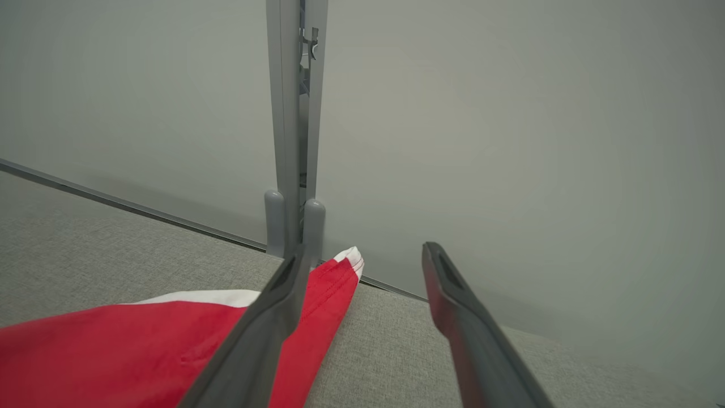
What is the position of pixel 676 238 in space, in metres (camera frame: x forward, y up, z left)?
(0.350, -0.017, -0.414)

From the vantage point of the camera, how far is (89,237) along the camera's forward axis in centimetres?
22.6

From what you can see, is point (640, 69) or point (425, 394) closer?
point (425, 394)

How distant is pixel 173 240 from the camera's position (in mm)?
243

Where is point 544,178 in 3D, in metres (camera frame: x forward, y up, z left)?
(0.360, 0.061, -0.237)

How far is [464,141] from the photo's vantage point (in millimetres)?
363

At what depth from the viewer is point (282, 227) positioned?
52.6 cm

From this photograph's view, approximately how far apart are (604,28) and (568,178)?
16.3cm

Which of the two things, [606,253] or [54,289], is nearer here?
[54,289]

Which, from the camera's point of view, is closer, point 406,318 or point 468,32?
point 406,318

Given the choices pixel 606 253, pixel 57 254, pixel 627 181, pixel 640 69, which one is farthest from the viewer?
pixel 606 253

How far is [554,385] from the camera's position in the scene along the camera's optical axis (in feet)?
0.660

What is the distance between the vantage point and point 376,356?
0.627 ft

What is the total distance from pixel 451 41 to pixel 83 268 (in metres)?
0.400

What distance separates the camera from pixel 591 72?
0.278 meters

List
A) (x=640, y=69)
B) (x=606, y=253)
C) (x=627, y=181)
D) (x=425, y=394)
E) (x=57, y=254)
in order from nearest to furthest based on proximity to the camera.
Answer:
(x=425, y=394)
(x=57, y=254)
(x=640, y=69)
(x=627, y=181)
(x=606, y=253)

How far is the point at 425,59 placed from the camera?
324 mm

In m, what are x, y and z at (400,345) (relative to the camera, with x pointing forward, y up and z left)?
(0.202, -0.086, -0.028)

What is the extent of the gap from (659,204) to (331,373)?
434mm

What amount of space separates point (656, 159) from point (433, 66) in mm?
275

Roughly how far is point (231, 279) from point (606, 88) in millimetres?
408

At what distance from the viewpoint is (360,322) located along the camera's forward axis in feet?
0.695

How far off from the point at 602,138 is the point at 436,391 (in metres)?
0.334
